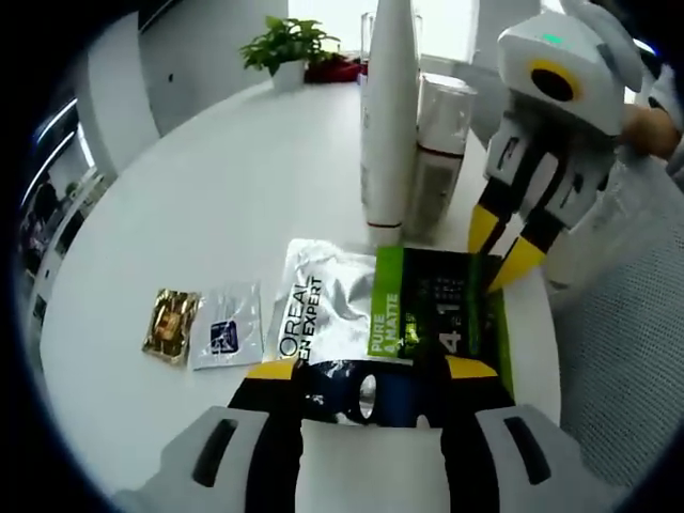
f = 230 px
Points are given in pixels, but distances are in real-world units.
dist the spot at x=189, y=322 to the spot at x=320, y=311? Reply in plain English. Best guess: 110 mm.
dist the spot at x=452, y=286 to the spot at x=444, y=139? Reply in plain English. Best guess: 91 mm.
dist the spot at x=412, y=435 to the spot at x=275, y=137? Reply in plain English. Best guess: 429 mm.
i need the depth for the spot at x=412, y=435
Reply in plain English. It's about 97 mm away.
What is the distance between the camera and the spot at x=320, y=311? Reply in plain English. Roughly 142 mm.
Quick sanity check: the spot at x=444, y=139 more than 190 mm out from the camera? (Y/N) N
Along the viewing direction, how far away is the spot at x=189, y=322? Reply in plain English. 135 mm or so.
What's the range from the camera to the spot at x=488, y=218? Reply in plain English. Roughly 126 mm.
